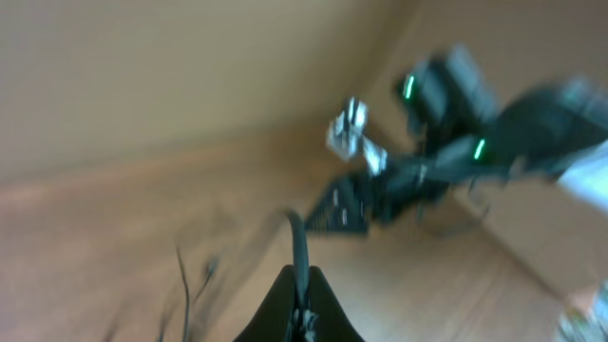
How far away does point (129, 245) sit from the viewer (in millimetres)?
501

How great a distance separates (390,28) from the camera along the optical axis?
2.866 feet

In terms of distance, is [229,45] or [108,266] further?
[229,45]

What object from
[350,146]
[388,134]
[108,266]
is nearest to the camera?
[350,146]

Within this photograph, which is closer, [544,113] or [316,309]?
[316,309]

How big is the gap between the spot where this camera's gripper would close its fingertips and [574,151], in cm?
24.1

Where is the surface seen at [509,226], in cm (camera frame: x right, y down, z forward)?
(54.7, 14.6, 81.4)

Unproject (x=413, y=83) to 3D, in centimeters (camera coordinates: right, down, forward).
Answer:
(10.2, -8.3, 28.8)

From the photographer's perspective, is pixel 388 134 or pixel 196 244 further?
pixel 388 134

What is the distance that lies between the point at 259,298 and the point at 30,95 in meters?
0.468

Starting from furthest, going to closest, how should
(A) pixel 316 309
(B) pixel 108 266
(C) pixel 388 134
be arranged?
(C) pixel 388 134
(B) pixel 108 266
(A) pixel 316 309

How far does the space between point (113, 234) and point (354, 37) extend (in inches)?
27.88

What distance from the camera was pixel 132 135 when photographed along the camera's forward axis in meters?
0.613

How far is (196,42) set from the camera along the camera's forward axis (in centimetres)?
55.3

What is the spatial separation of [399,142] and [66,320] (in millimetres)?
881

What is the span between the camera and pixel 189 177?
0.627 m

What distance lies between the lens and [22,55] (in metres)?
0.411

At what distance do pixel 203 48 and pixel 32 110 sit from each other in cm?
28.6

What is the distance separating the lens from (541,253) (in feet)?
2.546

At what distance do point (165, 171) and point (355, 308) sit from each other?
45.2 cm

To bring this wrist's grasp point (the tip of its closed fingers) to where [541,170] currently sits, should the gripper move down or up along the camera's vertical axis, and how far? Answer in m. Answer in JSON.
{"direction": "up", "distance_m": 0.035}

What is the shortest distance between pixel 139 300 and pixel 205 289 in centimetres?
9.6

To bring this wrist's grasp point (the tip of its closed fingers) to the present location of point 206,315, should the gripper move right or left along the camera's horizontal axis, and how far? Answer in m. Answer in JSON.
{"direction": "left", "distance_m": 0.150}

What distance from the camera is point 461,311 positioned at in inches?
24.73

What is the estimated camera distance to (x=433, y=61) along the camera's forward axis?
28.5 centimetres

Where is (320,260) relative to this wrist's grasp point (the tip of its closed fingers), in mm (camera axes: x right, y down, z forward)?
(32, 139, 503)

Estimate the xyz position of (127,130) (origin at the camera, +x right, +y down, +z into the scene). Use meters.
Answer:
(-0.347, -0.080, 0.600)
